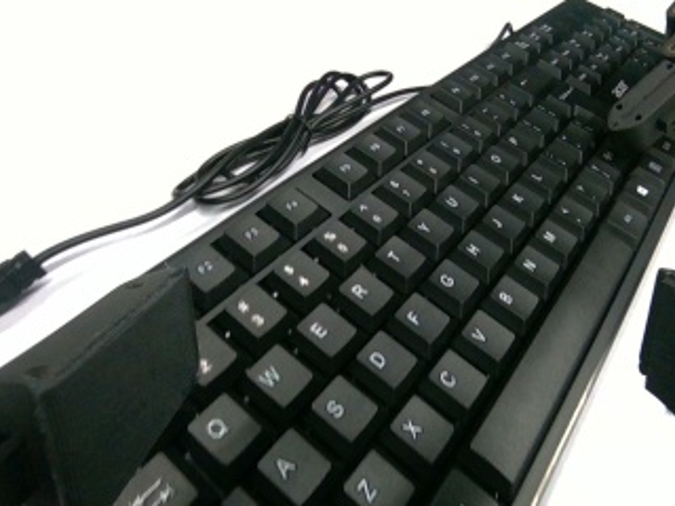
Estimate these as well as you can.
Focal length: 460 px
deeper object, the surface at (x=62, y=184) vs the surface at (x=36, y=334):
surface at (x=62, y=184)
viewer distance to the surface at (x=55, y=112) (m):
0.220
Euclidean distance the surface at (x=62, y=184) to the keyboard at (x=406, y=285) (m):
0.144
